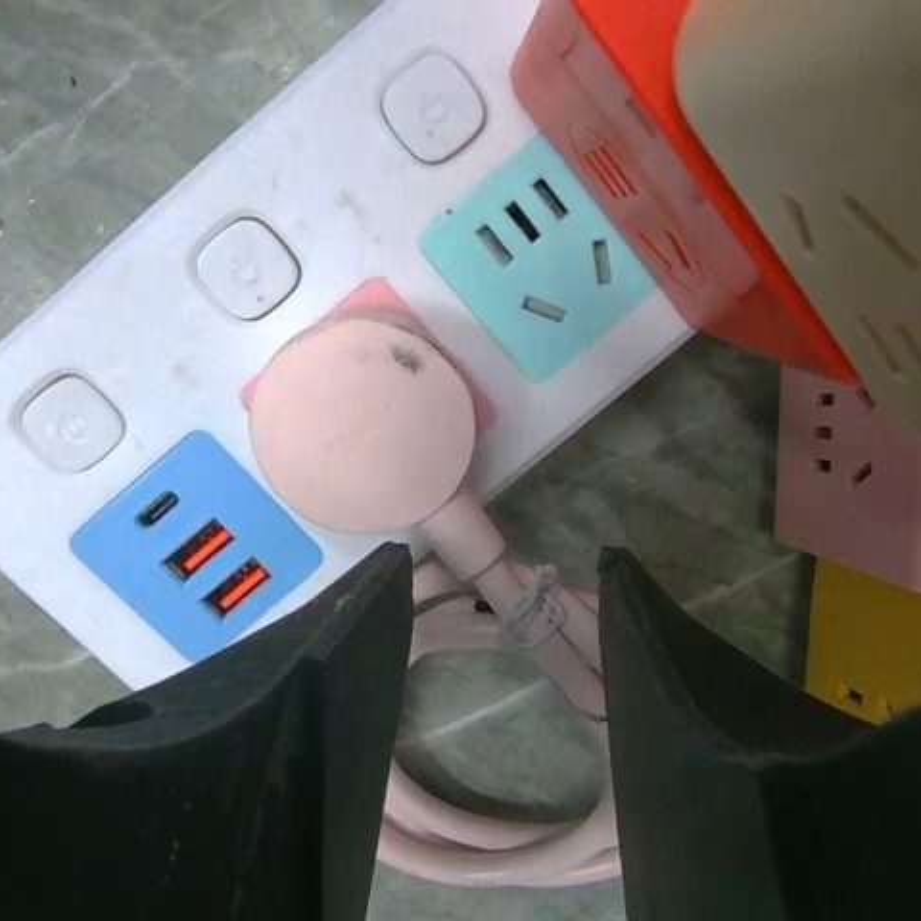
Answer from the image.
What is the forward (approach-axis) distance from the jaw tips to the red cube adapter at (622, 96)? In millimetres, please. 9 millimeters
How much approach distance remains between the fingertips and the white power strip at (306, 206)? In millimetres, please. 42 millimeters
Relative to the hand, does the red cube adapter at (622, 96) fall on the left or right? right
